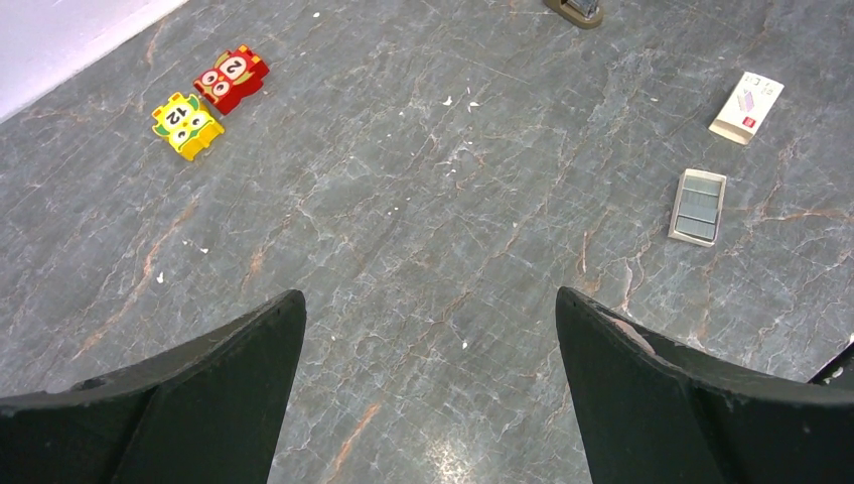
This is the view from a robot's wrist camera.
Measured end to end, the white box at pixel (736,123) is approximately 5.6 cm.
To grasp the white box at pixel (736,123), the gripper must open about 2.9 cm.
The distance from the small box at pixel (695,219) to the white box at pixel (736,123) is 9.0 cm.
